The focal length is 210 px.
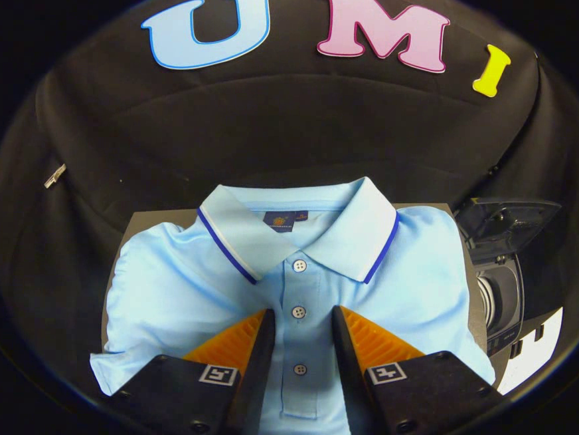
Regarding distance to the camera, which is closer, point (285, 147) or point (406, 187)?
point (285, 147)

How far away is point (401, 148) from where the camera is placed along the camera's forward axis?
625mm

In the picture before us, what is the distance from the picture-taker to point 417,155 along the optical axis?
0.646m

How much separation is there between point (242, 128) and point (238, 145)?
66 mm

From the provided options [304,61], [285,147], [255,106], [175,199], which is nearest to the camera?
[304,61]

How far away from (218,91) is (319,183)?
19.74 inches

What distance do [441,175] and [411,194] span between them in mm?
181

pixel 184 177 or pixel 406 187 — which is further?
pixel 406 187

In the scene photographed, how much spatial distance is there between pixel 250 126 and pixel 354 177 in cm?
42.9

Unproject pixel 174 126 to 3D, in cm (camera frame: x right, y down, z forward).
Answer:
(-31.9, -28.3, 46.8)

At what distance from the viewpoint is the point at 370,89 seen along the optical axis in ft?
1.441

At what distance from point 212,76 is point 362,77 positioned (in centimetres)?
37.3

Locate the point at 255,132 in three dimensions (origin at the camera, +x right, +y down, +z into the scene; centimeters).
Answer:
(-9.8, -27.0, 54.5)

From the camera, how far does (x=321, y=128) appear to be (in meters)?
0.561

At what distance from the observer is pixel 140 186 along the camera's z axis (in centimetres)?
63.1

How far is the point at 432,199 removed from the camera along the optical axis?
34.70 inches

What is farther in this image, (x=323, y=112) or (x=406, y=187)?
(x=406, y=187)

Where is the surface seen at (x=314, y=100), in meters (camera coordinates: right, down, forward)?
(0.058, -0.352, 0.477)

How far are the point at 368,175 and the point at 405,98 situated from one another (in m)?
0.363

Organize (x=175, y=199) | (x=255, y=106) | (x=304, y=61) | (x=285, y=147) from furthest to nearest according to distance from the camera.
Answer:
1. (x=175, y=199)
2. (x=285, y=147)
3. (x=255, y=106)
4. (x=304, y=61)

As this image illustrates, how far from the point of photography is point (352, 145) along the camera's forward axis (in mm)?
620

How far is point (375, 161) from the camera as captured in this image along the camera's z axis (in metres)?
0.680

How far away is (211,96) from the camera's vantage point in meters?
0.419
